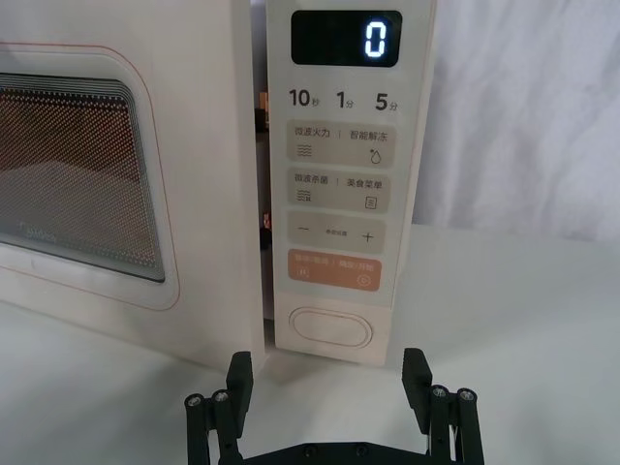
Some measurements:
Compare the button with the display: which one is closer to the camera? Format: JSON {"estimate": "display"}
Before I go further, how long is the button, in inches? Format: JSON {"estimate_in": 2.3}
Actual length of the orange key, please. Measure in inches. Format: JSON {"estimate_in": 2.3}
